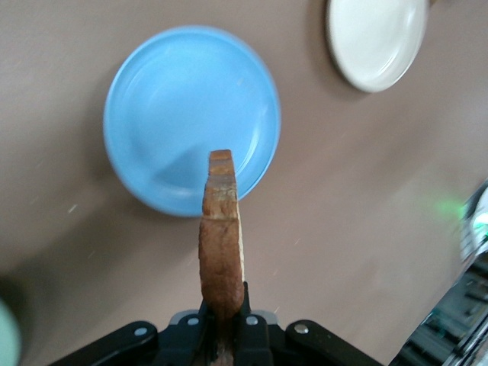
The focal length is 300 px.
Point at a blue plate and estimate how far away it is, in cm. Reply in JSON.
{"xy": [194, 93], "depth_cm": 31.7}
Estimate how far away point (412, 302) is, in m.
0.736
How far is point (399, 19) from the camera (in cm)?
43.6
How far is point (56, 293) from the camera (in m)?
0.319
